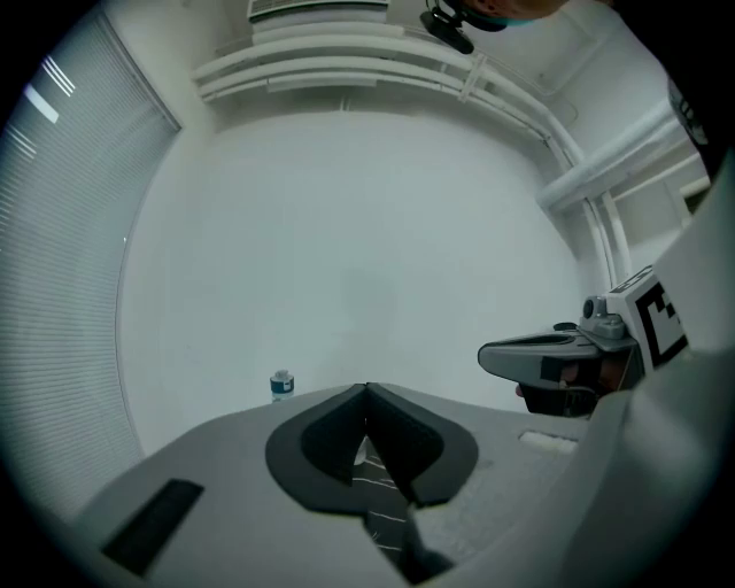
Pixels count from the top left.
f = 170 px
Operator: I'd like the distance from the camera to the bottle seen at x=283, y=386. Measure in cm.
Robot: 42.5 cm.
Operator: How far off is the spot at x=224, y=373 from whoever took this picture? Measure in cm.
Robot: 66.7 cm.
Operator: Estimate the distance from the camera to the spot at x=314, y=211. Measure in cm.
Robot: 81.4 cm.
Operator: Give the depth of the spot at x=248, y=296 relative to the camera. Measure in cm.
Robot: 72.8 cm.
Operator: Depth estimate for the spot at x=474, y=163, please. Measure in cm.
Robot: 95.6 cm.
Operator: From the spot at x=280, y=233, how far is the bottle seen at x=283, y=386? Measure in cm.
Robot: 69.3 cm.
